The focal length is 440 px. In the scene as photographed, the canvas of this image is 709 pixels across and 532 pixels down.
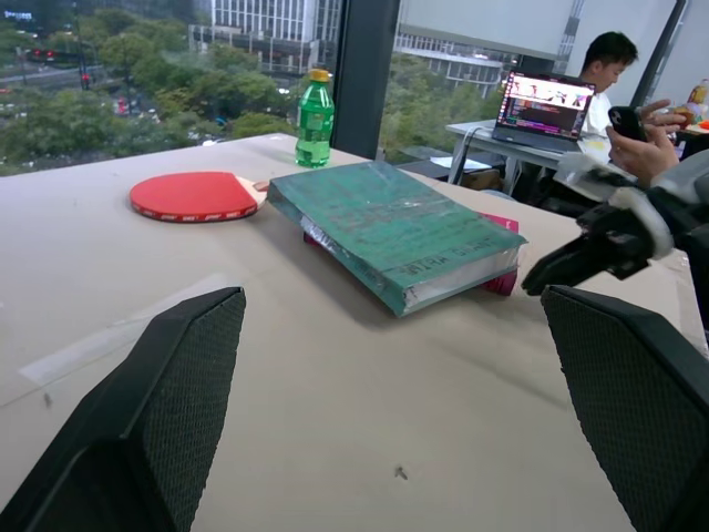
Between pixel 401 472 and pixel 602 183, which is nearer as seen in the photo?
pixel 401 472

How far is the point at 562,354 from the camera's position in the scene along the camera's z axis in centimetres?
9.6

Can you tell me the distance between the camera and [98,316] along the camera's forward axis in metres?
0.30

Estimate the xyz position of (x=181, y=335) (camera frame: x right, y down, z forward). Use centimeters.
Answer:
(-2.8, 1.1, 7.1)

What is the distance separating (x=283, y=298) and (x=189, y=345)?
0.29 m

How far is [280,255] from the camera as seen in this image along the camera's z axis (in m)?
0.42

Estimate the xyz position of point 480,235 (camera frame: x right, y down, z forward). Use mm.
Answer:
(117, -30, 402)

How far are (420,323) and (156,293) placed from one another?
21.0 centimetres

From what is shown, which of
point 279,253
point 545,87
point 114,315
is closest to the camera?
point 114,315

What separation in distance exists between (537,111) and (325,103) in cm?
97.3

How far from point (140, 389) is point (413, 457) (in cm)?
20.5

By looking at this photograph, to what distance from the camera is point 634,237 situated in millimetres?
314

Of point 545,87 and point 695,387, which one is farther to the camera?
point 545,87

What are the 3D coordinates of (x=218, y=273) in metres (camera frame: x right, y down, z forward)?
(-0.118, 0.005, 0.377)

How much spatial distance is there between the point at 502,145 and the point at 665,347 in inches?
48.99

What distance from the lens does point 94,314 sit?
0.31 metres

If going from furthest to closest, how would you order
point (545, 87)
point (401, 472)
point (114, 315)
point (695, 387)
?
point (545, 87)
point (114, 315)
point (401, 472)
point (695, 387)

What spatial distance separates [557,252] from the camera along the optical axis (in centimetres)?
36.7

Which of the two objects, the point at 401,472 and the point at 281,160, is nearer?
the point at 401,472

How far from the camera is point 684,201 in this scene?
12.26 inches

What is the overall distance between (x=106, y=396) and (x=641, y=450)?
0.08 m

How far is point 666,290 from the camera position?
0.47 m

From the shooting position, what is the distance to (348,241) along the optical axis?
0.37 metres
